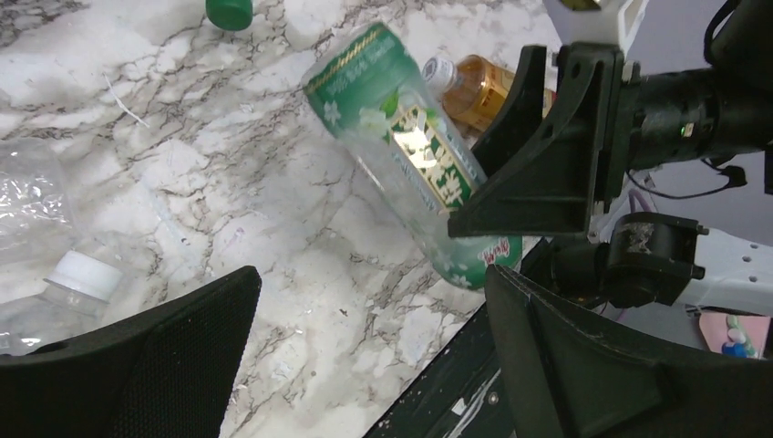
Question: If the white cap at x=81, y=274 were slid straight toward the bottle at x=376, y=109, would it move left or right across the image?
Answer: right

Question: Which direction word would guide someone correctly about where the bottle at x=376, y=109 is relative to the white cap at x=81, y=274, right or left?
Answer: right

